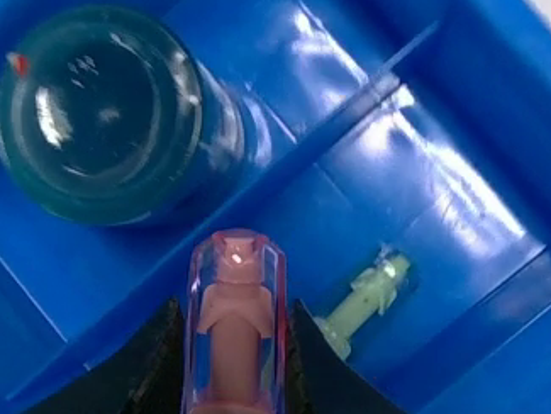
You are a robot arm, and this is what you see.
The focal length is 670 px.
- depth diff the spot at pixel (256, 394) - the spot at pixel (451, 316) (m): -0.109
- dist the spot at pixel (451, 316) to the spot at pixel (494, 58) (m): 0.103
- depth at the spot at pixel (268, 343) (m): 0.140
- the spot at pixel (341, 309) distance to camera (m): 0.241
